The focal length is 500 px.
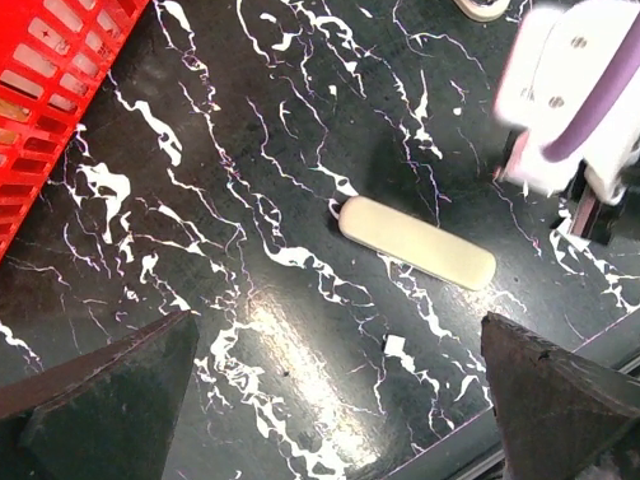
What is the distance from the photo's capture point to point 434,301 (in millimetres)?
358

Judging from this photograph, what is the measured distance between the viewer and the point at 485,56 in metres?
0.356

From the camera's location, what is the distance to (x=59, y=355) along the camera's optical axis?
1.190 feet

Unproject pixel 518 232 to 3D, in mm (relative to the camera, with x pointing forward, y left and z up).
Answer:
(357, -145, 6)

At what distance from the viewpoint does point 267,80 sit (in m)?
0.358

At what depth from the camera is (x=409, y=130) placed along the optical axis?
35.7 centimetres

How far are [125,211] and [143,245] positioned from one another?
0.088 feet

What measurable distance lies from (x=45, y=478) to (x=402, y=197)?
30.8 centimetres

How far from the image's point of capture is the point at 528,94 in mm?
165

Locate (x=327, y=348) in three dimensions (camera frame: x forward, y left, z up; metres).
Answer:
(0.360, -0.006, -0.079)

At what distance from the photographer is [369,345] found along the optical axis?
0.359 m

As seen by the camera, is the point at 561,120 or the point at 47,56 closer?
the point at 561,120

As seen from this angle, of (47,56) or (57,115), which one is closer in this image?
(47,56)

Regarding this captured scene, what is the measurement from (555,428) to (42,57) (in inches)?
11.67

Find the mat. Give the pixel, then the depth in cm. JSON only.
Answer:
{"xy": [340, 444], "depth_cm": 36.1}

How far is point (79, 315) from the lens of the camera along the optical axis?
36.2 cm

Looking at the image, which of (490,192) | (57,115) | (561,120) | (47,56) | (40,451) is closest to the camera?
(40,451)

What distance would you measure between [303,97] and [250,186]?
0.074 meters
